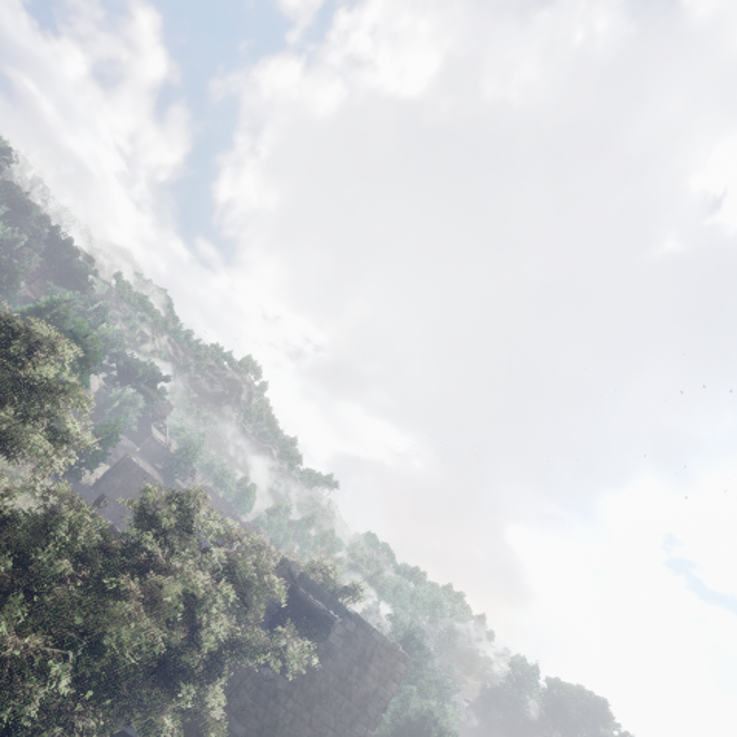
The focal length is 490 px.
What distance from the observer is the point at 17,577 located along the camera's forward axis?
10.0 metres

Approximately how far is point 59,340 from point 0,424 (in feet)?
10.4

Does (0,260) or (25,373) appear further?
(0,260)

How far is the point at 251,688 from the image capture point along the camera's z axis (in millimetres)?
21416

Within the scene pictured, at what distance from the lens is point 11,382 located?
15.3m

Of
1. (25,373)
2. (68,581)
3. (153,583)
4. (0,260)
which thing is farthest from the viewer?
(0,260)

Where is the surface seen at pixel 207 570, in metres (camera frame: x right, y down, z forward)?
(-4.73, 5.90, 15.00)

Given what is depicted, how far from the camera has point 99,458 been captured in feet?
127

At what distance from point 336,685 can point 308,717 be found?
1.59 meters

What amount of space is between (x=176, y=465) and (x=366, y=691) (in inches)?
2431

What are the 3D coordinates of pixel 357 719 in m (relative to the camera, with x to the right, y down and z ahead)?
(-0.49, 15.37, 22.95)

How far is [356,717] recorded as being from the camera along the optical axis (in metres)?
22.9

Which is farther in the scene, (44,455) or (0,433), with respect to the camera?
(0,433)

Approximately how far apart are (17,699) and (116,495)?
155ft

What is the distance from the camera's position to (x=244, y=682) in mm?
22102

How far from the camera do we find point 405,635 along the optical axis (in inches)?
1852

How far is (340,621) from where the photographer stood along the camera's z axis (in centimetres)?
2343

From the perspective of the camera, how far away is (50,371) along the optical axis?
15.9 m

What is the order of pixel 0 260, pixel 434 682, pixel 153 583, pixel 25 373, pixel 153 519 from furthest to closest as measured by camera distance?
pixel 0 260 → pixel 434 682 → pixel 25 373 → pixel 153 519 → pixel 153 583

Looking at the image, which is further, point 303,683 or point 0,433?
point 303,683

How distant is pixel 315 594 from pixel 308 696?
6.48m

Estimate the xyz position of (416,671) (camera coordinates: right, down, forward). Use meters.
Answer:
(4.33, 27.30, 46.93)

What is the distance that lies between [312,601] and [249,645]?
10123 millimetres
